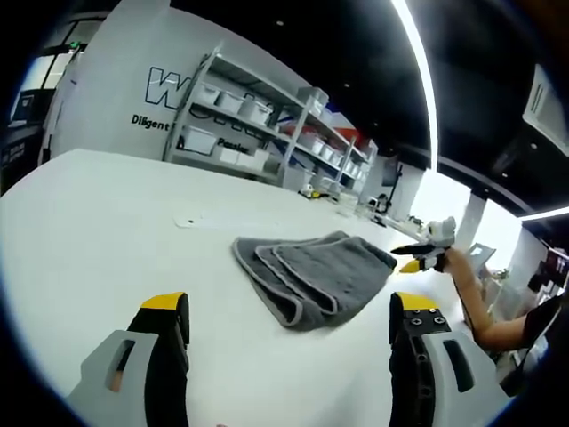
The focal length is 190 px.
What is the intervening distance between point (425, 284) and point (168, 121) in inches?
108.13

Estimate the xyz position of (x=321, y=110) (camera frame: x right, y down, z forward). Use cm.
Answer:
(53.9, -166.1, 271.5)

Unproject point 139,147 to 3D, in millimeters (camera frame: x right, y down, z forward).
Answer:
(-1835, -811, 1678)

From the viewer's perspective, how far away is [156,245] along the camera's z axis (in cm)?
21.1

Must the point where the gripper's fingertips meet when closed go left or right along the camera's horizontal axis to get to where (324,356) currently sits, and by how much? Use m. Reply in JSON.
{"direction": "right", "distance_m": 0.040}

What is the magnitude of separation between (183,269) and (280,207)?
52.1 cm

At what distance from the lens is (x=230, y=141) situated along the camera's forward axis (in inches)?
101.32

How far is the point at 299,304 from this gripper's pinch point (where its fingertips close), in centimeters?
7.5

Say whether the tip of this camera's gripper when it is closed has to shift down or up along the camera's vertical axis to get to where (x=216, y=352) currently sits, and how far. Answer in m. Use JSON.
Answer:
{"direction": "down", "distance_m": 0.065}

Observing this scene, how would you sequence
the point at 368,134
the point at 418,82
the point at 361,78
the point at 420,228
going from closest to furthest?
the point at 418,82
the point at 361,78
the point at 420,228
the point at 368,134

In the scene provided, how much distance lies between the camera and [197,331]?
12.8cm

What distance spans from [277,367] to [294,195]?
111.6 centimetres

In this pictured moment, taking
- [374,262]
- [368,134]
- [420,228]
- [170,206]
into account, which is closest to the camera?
[170,206]

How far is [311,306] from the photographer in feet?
0.621

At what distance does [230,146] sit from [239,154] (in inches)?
21.61

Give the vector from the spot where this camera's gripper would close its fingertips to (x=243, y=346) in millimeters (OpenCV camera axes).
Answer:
(-37, 68, 9)

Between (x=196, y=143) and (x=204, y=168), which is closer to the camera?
(x=196, y=143)

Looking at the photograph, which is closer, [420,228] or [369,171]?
[420,228]

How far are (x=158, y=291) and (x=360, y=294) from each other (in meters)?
0.275

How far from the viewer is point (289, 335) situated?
165mm

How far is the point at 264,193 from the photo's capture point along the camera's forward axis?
86.4 cm

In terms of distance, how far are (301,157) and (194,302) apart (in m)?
3.772

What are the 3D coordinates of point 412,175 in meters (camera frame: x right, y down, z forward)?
(4.272, -1.280, 5.353)

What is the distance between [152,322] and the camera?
0.205ft

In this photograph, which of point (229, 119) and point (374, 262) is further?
point (229, 119)

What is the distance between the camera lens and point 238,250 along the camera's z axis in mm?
279

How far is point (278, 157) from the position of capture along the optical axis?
9.826ft
